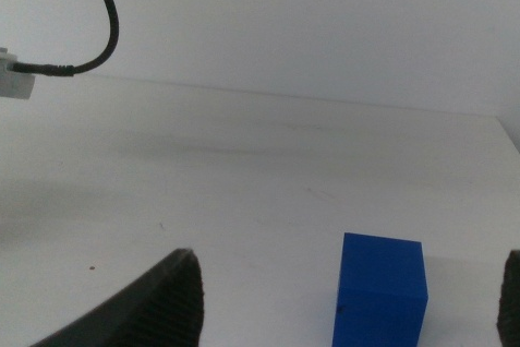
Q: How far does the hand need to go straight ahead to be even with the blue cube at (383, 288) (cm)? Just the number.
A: 12.4
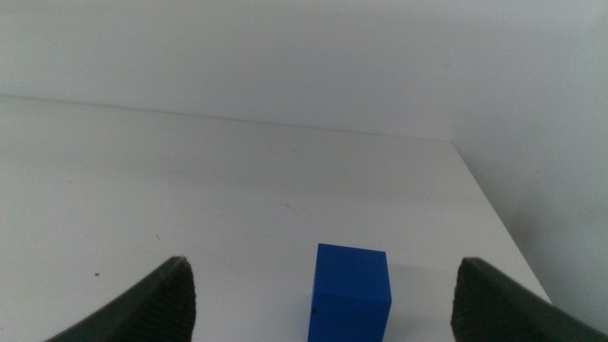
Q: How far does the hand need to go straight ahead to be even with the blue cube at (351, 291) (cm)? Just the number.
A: 12.4
